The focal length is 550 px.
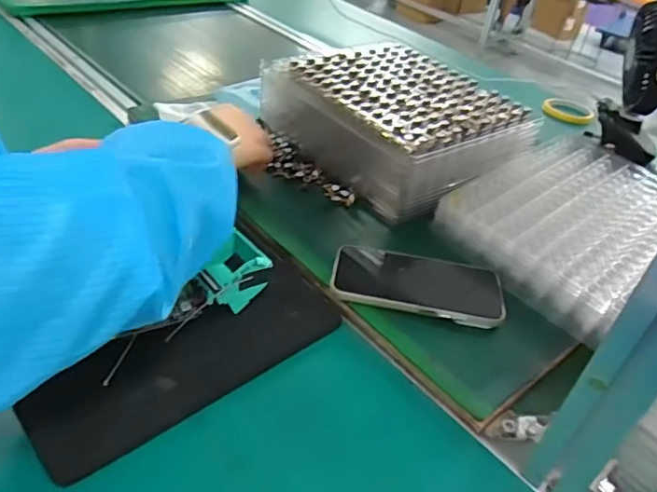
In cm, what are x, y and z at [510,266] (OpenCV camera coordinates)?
(18.1, 2.0, 53.9)

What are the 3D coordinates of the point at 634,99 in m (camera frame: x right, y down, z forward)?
(0.450, -0.216, 0.787)

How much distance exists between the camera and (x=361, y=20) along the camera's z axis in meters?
1.473

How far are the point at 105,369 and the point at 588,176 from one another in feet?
1.882

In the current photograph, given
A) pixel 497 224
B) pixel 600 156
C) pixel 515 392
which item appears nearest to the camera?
pixel 515 392

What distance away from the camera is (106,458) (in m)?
0.375

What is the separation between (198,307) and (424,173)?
0.920ft

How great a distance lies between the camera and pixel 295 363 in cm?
45.2

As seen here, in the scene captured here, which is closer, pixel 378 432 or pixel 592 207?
pixel 378 432

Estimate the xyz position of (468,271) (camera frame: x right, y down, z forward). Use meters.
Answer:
(0.145, 0.026, 0.557)

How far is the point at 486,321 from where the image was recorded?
0.491 m

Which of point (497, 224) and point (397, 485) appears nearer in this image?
point (397, 485)

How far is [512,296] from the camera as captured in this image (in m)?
0.541

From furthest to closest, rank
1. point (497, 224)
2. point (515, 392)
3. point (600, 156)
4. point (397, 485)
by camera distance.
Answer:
point (600, 156) > point (497, 224) > point (515, 392) > point (397, 485)

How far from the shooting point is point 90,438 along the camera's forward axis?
0.381m

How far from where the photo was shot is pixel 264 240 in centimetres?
55.4

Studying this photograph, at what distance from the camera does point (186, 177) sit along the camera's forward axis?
0.388m

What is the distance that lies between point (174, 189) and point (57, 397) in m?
0.176

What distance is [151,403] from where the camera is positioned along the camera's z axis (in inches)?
15.98

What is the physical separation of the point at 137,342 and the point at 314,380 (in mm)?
144

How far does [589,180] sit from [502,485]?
1.373ft

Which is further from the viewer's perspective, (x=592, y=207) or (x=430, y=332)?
(x=592, y=207)

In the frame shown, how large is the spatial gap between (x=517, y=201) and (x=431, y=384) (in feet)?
0.835
